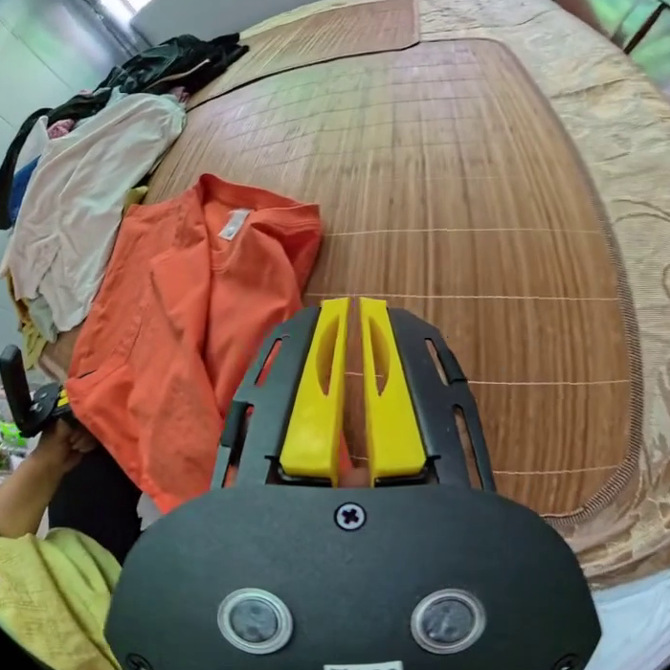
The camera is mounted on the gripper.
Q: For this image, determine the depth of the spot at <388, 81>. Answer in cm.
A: Around 32.1 cm.
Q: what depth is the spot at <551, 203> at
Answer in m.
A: Around 0.195 m.
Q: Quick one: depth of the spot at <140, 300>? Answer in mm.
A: Around 358 mm.
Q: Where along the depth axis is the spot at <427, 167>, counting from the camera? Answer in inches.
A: Around 10.2 in.
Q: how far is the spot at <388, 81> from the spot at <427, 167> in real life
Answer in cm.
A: Around 24.4 cm.
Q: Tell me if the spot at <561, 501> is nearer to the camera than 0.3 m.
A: Yes.
